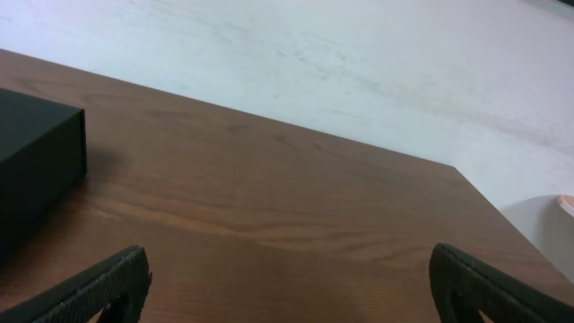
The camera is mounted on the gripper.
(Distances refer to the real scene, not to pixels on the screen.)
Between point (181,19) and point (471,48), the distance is 55.7 centimetres.
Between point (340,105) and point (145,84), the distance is 39.9 centimetres.
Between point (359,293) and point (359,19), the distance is 46.7 centimetres.
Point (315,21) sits 53.5 centimetres from the camera.
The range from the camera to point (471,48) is 56.7 centimetres.
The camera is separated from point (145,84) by 57.8 centimetres.
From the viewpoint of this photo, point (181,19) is 52.4 centimetres away.
